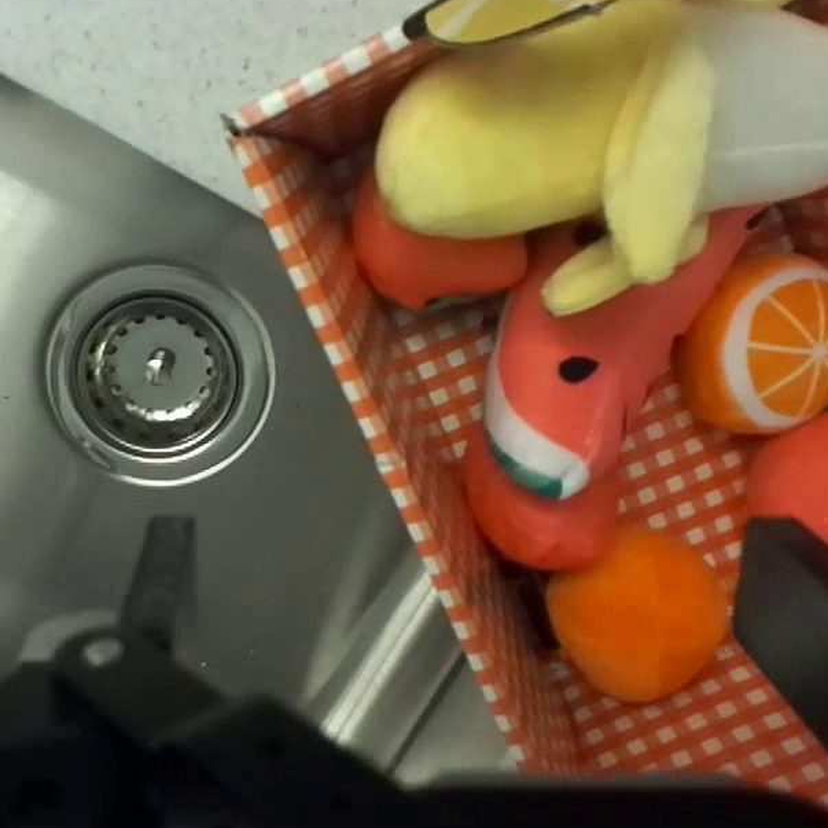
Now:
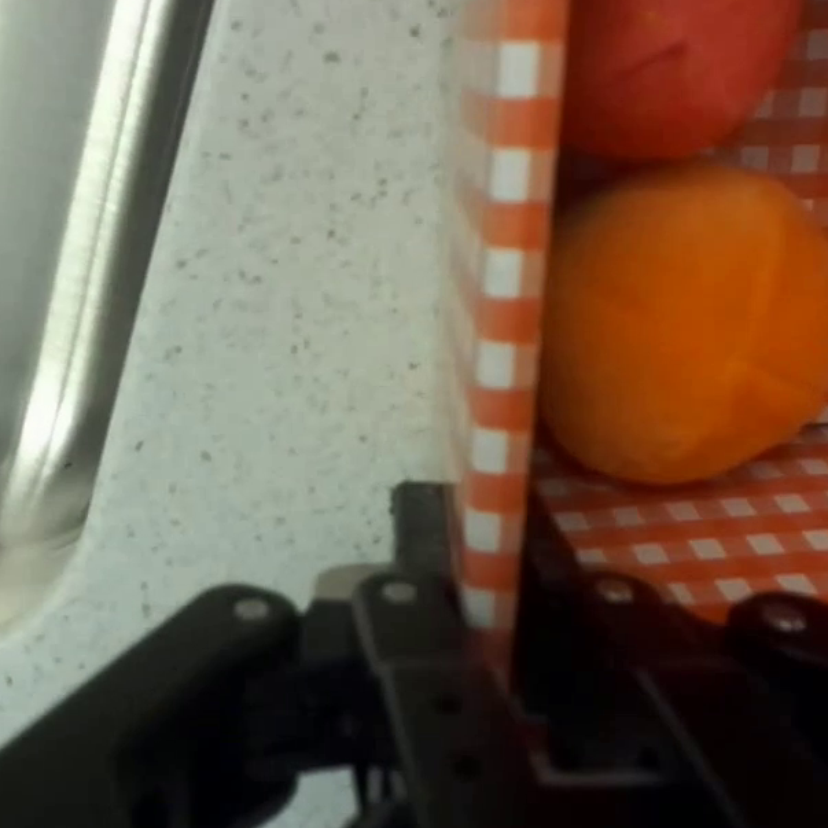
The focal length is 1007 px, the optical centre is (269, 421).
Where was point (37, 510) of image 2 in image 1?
hidden
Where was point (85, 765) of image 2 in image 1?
on the gripper
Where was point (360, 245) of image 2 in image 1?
hidden
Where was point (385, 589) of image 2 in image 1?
on the gripper
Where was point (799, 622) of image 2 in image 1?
on the gripper
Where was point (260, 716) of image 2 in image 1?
on the gripper
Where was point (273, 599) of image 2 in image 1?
on the gripper
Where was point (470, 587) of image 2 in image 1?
on the gripper
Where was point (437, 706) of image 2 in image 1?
on the gripper
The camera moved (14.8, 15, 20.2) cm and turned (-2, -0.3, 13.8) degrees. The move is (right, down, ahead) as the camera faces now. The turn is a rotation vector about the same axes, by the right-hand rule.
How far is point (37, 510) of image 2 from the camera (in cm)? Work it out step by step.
Match in image 1: hidden, so can't triangulate
Depth: about 34.3 cm
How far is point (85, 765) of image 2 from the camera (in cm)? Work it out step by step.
Match in image 1: it moves with the camera, so can't triangulate
Depth: about 9.5 cm
